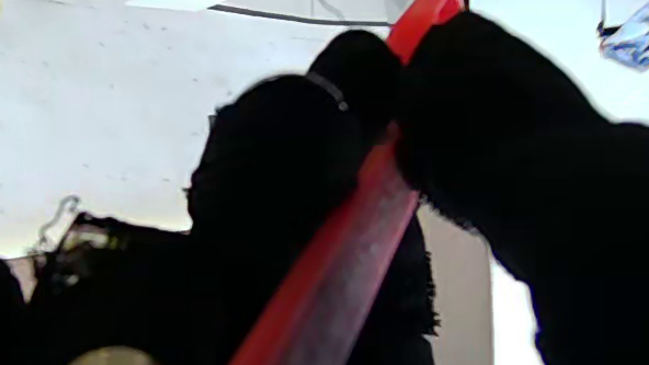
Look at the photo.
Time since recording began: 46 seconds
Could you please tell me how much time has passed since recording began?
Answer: 46 seconds have passed since recording began.
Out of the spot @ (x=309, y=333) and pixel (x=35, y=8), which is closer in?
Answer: spot @ (x=309, y=333)
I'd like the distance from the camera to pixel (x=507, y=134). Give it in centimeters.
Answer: 8.1
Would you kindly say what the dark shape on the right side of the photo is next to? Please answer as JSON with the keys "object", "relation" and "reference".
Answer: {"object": "dark shape on the right", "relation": "next to", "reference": "red strip"}
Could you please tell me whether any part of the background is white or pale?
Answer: Yes, much of the background is white or pale.
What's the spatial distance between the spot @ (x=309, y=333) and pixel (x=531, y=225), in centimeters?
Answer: 2.8
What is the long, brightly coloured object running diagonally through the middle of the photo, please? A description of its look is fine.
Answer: A long red strip or bar
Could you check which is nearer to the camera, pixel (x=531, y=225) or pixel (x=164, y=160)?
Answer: pixel (x=531, y=225)
